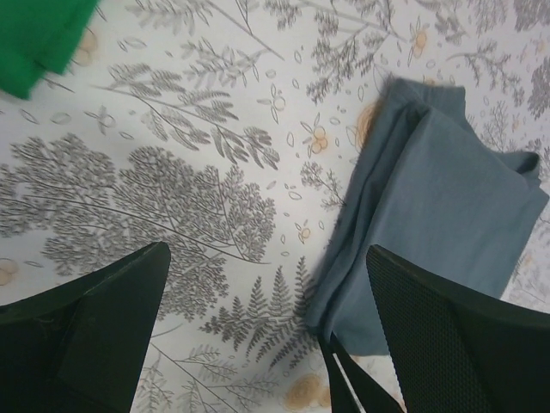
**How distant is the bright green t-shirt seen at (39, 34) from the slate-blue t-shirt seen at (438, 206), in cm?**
27.2 cm

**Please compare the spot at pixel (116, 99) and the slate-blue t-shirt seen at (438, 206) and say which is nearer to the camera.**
The spot at pixel (116, 99)

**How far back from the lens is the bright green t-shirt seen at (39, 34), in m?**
0.130 m

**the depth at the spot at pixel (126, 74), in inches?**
6.4 in

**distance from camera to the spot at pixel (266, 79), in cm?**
19.7 cm

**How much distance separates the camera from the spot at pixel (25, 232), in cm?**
16.3 cm

